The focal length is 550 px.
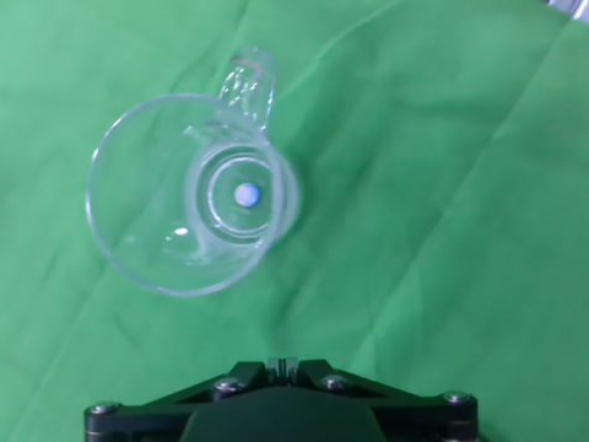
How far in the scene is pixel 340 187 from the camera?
367 millimetres

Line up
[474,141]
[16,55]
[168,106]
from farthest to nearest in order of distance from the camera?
[16,55]
[474,141]
[168,106]

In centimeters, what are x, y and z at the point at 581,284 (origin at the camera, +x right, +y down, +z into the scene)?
(17.9, 3.9, 34.9)

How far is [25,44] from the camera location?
39.0 cm

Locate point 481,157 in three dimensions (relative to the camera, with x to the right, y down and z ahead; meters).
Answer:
(0.118, -0.040, 0.352)

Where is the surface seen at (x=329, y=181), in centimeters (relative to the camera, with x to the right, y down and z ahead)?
(2.3, -2.7, 36.7)

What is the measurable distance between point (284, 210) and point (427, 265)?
10.0 cm

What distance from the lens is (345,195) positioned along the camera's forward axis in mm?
366

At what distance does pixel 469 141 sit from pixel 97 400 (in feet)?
1.023

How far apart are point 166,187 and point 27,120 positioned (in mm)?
112

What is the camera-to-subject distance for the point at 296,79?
1.198ft

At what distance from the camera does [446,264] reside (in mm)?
360

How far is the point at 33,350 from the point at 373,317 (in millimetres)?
246

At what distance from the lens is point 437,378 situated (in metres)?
0.365

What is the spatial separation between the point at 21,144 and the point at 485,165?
31.9cm

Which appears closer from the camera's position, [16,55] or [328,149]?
[328,149]

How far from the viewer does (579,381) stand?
35.2 cm

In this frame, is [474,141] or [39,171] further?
[39,171]

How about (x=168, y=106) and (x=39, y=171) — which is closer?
(x=168, y=106)

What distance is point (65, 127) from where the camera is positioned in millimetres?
390

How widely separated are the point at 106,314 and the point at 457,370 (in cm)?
24.3

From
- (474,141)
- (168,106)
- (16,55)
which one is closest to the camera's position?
(168,106)

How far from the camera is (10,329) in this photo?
405mm
